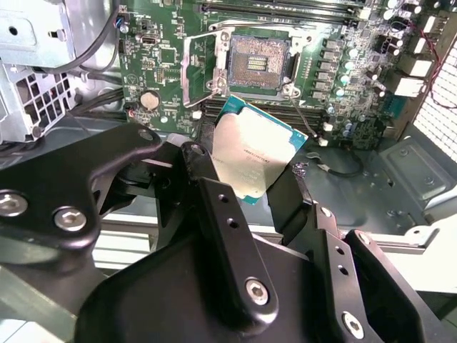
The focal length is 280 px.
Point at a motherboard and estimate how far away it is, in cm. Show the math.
Pixel: (341, 64)
Edge pixels: (122, 74), (428, 74)
Size in the image = 428 − 122 = 306 px
Actual size ≈ 30.6 cm
Depth = focal length × actual size / size in the image = 280 × 30.6 / 306 = 28.0 cm
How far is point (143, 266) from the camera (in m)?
0.06
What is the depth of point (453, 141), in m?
0.24
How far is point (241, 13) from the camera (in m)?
0.26
